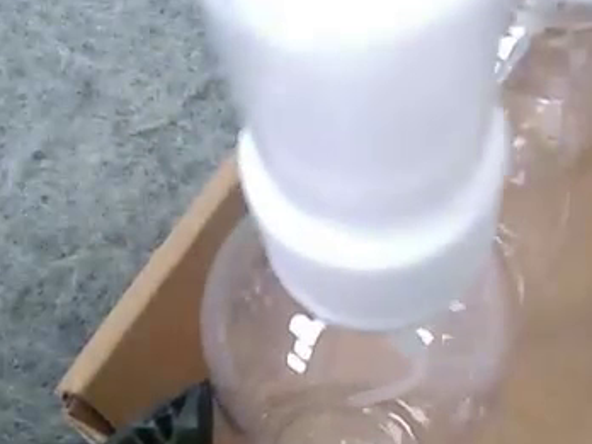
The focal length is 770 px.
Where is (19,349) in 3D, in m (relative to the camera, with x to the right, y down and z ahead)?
(-0.073, 0.034, 0.200)

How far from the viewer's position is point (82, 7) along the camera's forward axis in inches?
10.39

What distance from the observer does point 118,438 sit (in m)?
0.111

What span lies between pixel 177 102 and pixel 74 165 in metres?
0.037

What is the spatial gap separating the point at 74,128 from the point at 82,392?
0.384 ft

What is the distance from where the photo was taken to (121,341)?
0.493ft

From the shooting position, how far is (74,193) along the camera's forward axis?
0.228m

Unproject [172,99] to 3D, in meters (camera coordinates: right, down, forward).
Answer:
(-0.039, -0.038, 0.242)

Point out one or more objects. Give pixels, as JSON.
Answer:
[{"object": "bottles", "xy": [354, 407]}]

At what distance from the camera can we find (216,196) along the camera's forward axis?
166mm

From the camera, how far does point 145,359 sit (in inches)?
6.10

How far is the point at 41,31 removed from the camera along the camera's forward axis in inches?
10.24

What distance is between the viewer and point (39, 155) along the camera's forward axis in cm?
23.6
